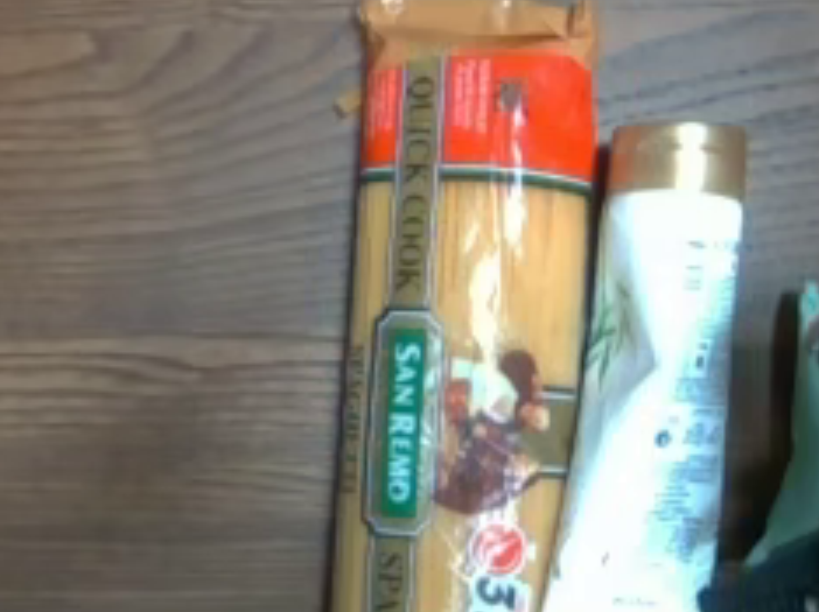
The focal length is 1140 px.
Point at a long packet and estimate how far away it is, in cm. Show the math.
Position in the image: (463, 354)
Endpoints: (345, 425), (568, 440)
Size in the image = √((568 − 345)² + (440 − 425)²) = 224 px
True size ≈ 7.9 cm
Distance = focal length × true size / size in the image = 1140 × 7.9 / 224 = 40.2 cm
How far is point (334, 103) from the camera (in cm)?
44.9
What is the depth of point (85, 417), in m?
0.45
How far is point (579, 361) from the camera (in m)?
0.41
